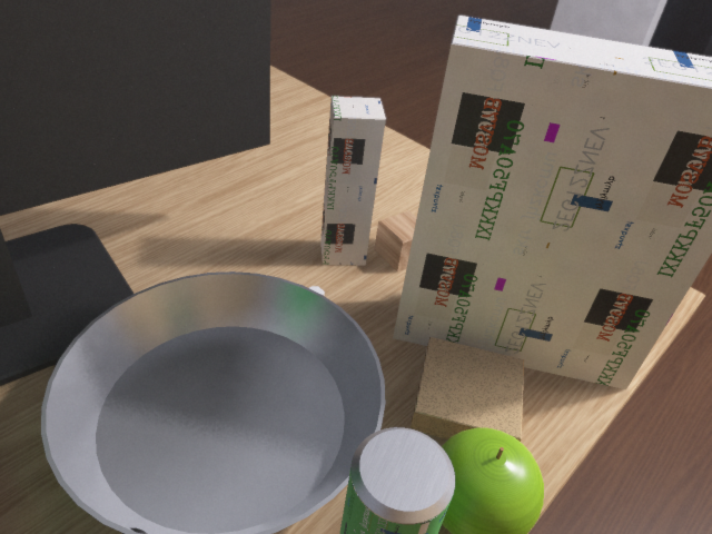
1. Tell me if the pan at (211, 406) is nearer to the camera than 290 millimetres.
No.
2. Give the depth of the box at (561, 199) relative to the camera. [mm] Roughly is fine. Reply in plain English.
Around 426 millimetres.
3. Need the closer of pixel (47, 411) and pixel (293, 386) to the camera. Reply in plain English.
Pixel (47, 411) is nearer the lens.
